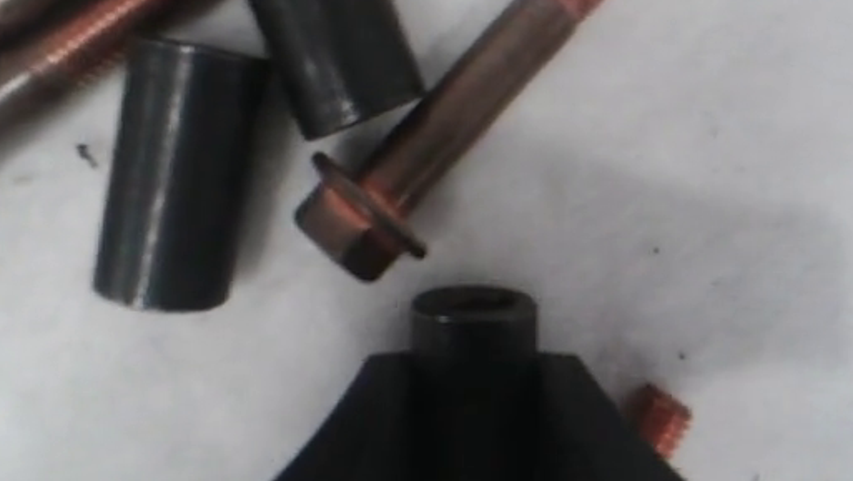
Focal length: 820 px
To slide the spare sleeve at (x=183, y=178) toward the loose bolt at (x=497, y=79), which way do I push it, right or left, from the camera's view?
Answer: right
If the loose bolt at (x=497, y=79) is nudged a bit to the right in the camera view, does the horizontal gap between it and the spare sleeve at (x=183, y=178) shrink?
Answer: no
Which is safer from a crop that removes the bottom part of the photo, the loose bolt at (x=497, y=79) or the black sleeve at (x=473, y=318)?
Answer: the loose bolt
